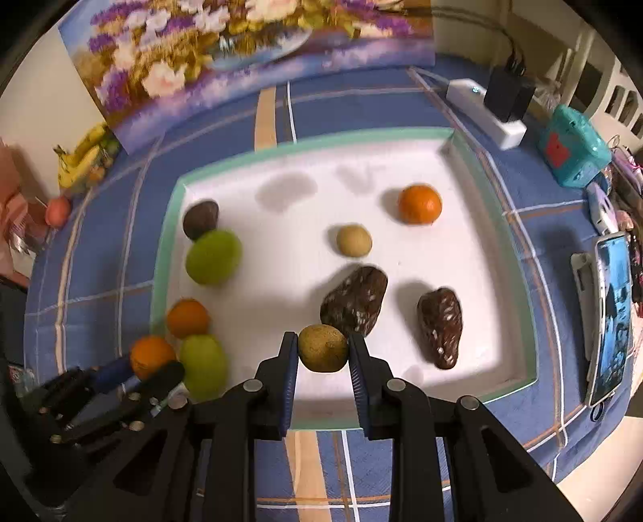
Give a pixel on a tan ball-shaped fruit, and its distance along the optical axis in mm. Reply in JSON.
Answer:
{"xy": [354, 240], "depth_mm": 170}

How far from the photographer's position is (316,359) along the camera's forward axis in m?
0.11

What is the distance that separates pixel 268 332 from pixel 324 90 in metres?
0.31

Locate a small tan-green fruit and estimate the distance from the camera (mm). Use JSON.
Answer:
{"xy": [322, 349], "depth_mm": 112}

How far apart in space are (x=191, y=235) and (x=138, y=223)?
0.13 metres

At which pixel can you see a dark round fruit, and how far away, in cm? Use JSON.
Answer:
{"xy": [201, 219], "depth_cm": 19.4}

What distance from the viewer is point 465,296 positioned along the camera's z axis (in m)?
0.16

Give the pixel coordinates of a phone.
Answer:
(611, 313)

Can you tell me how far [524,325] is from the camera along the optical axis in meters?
0.13

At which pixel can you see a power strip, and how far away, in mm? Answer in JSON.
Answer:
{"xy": [483, 112], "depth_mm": 195}

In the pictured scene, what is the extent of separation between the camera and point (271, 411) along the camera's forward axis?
7.1cm

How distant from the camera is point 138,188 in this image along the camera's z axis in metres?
0.27

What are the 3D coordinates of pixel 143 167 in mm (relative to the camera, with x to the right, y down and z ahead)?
(-284, -174, 291)

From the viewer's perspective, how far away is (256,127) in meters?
0.25

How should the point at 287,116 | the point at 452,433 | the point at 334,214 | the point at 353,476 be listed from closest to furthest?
the point at 452,433 → the point at 353,476 → the point at 334,214 → the point at 287,116

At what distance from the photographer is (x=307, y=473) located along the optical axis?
0.14 meters

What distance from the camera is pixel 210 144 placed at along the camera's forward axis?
0.870ft

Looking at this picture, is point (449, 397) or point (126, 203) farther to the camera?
point (126, 203)

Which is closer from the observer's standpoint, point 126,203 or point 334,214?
point 334,214

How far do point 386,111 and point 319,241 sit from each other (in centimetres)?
19.0

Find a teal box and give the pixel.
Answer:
(571, 149)

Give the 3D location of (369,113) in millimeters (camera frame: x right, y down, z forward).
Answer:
(57, -191, 239)

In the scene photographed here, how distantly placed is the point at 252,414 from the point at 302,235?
15.3 centimetres
